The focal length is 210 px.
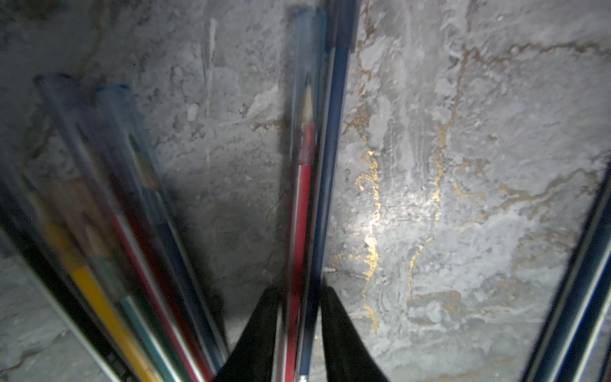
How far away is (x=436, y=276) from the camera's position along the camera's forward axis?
9.8 centimetres

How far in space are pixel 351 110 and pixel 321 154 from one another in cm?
2.0

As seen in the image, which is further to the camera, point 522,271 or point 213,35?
point 522,271

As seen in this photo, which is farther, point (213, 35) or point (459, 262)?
point (459, 262)

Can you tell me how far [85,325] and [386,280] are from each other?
0.134 m

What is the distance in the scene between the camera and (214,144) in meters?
0.082

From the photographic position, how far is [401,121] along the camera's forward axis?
0.273 feet

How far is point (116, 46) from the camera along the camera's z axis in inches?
2.94

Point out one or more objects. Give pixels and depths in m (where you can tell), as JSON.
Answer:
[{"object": "clear bluish cover", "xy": [307, 49]}, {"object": "blue pencil", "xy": [330, 166], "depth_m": 0.080}, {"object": "red pencil", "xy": [302, 185], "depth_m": 0.081}]

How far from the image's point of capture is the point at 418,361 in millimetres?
108

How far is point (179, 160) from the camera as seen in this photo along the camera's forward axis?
0.083m

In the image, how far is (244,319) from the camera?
0.097 metres

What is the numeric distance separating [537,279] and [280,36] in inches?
5.99

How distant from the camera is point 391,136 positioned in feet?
0.276

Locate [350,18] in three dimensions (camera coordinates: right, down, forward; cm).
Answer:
(1.7, -5.1, 7.2)

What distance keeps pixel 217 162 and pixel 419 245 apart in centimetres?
9.2

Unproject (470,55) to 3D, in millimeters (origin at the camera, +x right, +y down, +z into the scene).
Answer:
(63, -44, 79)
